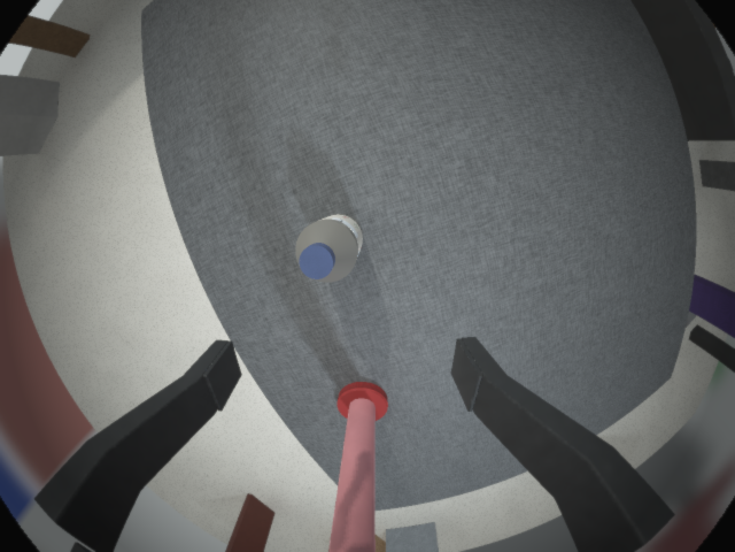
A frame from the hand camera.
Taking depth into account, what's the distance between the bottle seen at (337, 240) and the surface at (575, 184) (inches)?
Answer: around 15.3 inches
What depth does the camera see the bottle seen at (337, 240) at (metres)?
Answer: around 0.245 metres
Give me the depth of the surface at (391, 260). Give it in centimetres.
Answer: around 37.0 centimetres
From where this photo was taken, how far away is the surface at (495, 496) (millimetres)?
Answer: around 1563 millimetres
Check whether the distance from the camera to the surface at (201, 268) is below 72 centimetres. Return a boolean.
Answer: true
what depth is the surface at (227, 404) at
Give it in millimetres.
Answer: around 1301 millimetres
